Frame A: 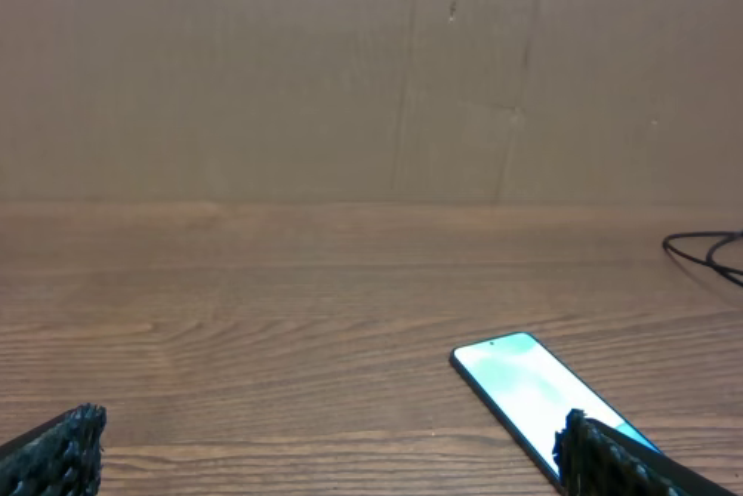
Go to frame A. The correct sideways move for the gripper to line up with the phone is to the right.
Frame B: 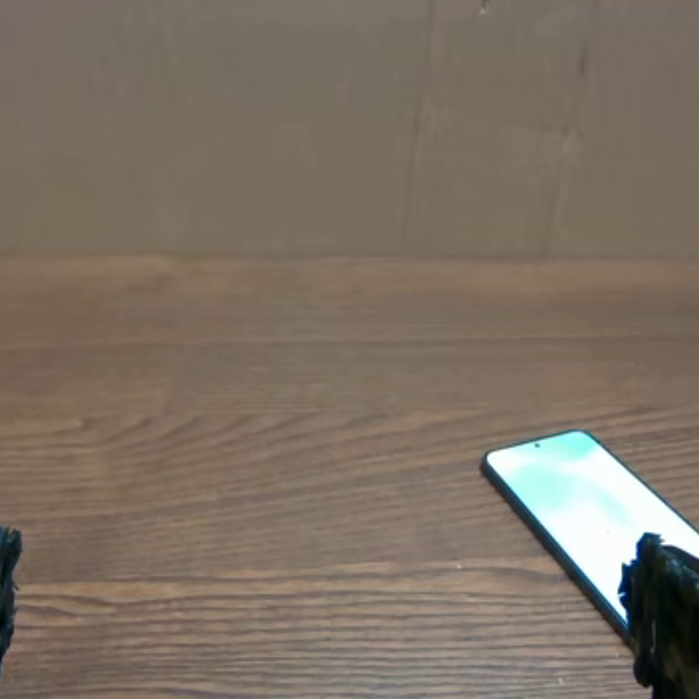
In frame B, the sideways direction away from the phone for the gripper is left.
